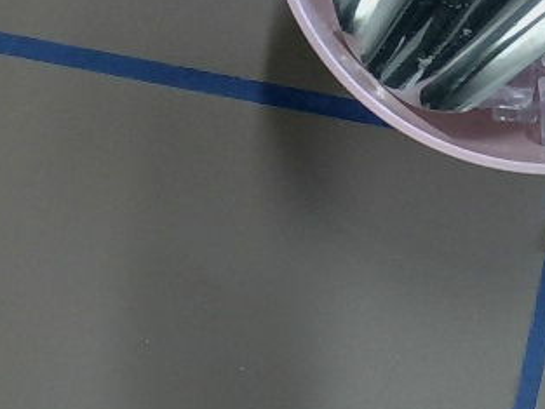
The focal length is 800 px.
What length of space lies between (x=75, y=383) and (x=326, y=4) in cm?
21.7

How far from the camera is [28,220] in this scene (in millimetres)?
397

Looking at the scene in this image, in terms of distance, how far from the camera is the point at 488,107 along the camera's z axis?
0.321m

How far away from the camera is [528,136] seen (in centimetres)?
31.9

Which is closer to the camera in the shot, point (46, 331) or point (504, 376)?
point (504, 376)

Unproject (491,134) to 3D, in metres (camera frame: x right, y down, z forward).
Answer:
(0.088, -0.028, 0.317)

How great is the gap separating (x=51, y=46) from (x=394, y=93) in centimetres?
17.1

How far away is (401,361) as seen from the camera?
1.222ft

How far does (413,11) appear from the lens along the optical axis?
304 mm

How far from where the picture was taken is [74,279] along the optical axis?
0.394m

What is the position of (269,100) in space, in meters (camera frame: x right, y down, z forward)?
(-0.001, -0.049, 0.379)

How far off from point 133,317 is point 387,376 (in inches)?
4.89

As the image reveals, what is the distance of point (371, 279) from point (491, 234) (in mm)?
60

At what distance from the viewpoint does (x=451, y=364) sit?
36.9cm

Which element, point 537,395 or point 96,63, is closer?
point 537,395

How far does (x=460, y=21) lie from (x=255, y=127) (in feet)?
0.383

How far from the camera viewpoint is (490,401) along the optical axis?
0.367 metres

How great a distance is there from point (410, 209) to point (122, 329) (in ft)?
0.487

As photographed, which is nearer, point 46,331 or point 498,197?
point 498,197

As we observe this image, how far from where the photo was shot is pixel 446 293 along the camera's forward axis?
0.369 metres

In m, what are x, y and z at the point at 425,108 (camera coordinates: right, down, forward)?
(0.060, -0.038, 0.313)
